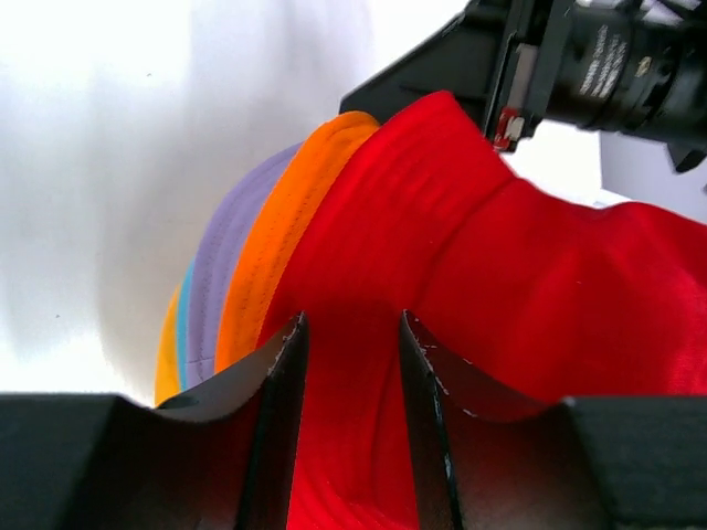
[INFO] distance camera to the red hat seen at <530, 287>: 16.5 centimetres
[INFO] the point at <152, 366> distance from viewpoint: 29.2 centimetres
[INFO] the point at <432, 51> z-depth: 21.7 centimetres
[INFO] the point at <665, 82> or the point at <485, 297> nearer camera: the point at <485, 297>
